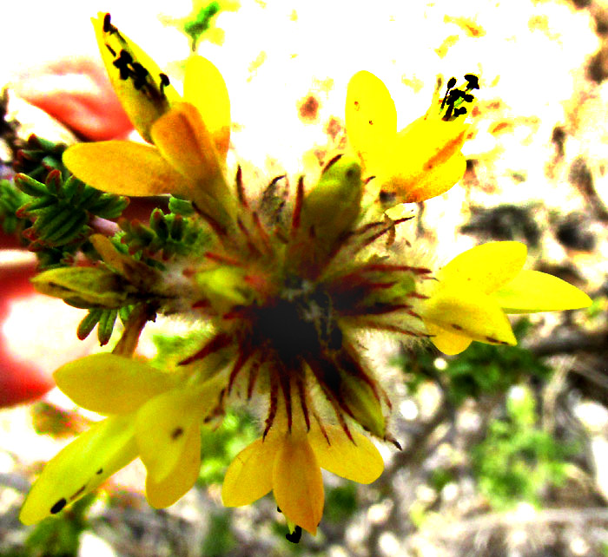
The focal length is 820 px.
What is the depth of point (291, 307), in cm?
5.3
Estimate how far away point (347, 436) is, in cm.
5.9
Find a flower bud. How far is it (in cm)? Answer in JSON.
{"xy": [86, 287], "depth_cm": 5.3}
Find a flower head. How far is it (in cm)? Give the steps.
Position in the image: (261, 292)
Edge pixels: (30, 522), (469, 75)
Span in the image = √((469 - 30)² + (522 - 75)²) = 627 px
True span ≈ 4.2 cm
Distance from the camera = focal length · true span / span in the image = 820 · 4.2 / 627 = 5.5 cm
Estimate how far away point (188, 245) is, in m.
0.059
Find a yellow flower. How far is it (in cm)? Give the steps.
Position in the image: (164, 128)
Edge pixels: (100, 14), (223, 226)
Span in the image = √((223 - 100)² + (226 - 14)²) = 245 px
True span ≈ 1.7 cm
Distance from the camera = focal length · true span / span in the image = 820 · 1.7 / 245 = 5.7 cm
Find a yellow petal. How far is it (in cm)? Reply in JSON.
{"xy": [124, 168], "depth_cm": 5.5}
